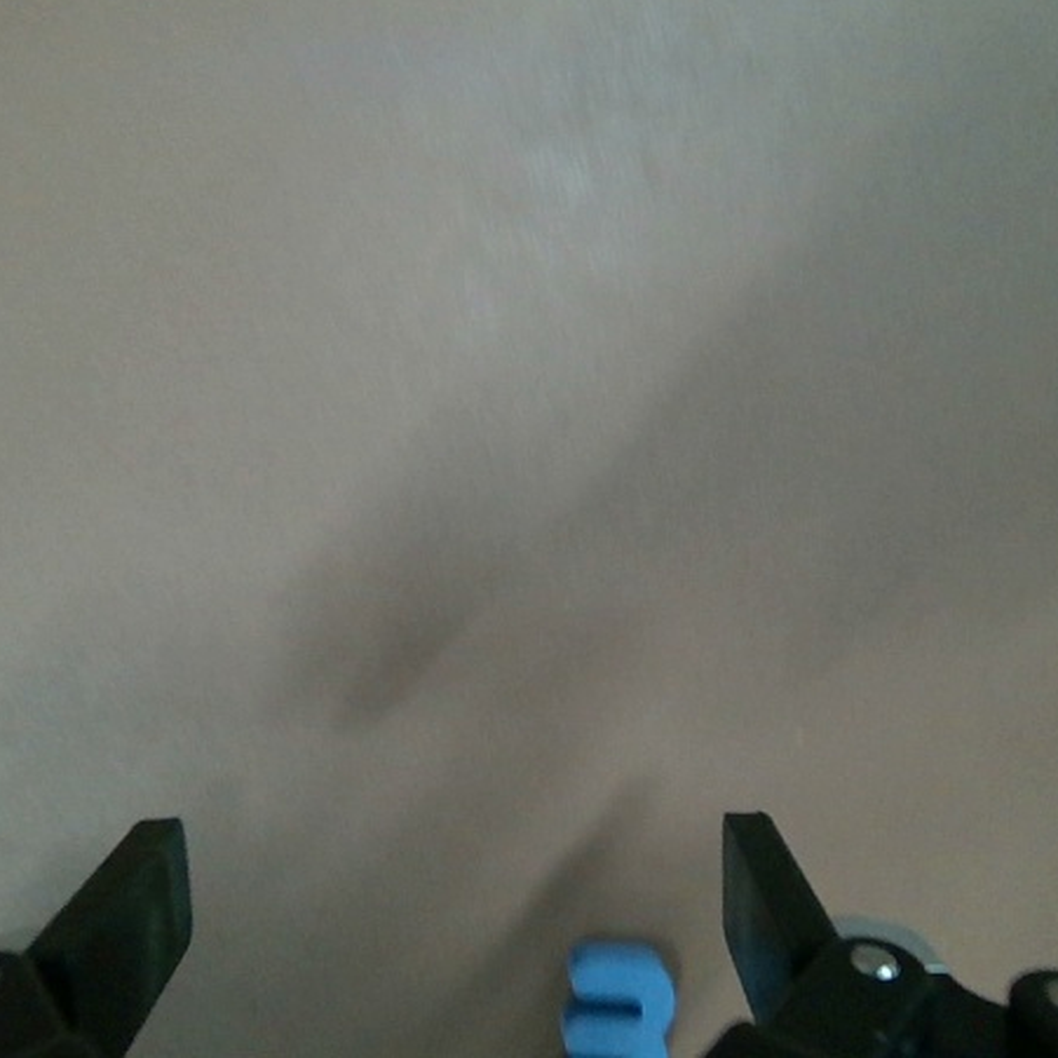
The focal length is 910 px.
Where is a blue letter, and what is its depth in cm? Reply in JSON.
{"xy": [615, 1000], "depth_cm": 20.8}
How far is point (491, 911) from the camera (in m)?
0.206
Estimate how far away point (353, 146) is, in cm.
19.7
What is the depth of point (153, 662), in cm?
19.8
